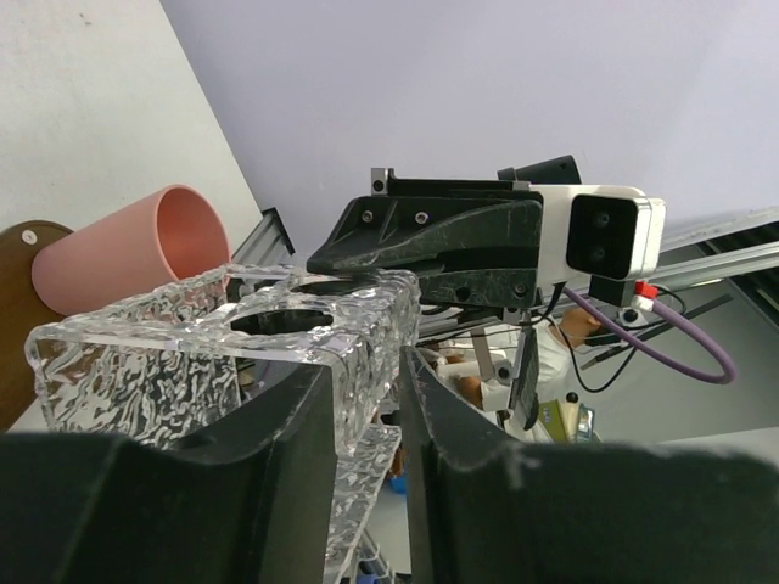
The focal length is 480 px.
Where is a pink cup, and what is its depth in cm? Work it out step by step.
Pixel: (104, 273)
Opposite edges: (36, 289), (217, 216)
Span in pixels = √((217 - 36)² + (289 - 216)²) = 195 px
Actual span ≈ 14.4 cm
Depth = focal length × actual span / span in pixels = 480 × 14.4 / 195 = 35.4 cm
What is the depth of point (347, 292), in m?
0.183
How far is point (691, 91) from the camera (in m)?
0.682
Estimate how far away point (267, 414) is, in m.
0.088
